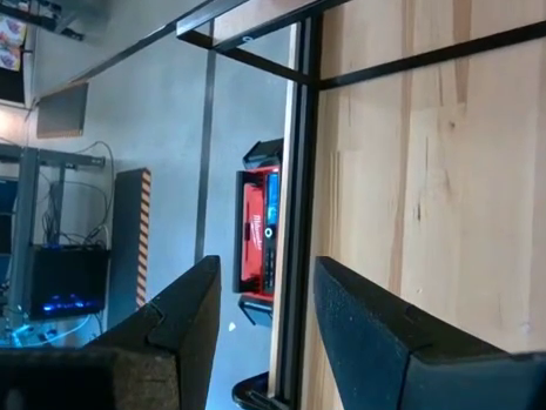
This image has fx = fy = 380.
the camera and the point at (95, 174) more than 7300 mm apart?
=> No
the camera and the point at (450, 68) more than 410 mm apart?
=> No
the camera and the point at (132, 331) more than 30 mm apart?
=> Yes
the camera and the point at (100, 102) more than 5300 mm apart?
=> No
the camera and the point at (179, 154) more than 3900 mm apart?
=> No
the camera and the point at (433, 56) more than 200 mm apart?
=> Yes
